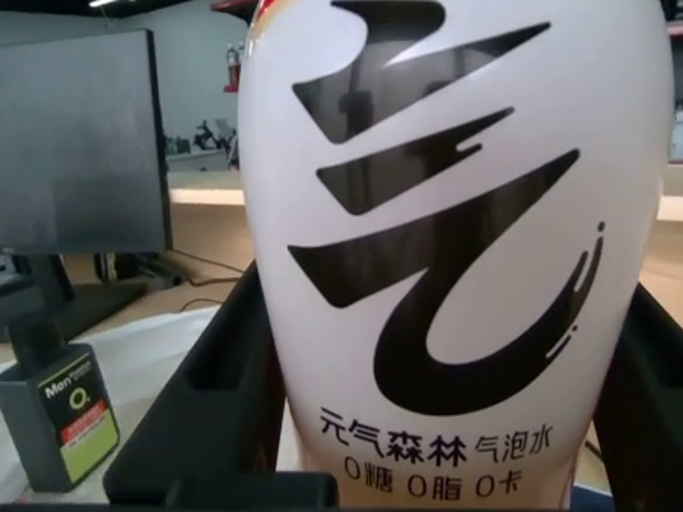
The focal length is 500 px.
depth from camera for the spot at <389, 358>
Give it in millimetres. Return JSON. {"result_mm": 73}
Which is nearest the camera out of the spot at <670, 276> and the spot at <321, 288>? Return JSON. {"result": "spot at <321, 288>"}
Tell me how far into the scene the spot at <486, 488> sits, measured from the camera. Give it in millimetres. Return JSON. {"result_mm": 81}
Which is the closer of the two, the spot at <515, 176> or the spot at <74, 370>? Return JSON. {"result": "spot at <515, 176>"}
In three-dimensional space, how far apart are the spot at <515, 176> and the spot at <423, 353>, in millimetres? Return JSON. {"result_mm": 28}
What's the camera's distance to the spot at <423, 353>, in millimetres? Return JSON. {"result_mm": 71}
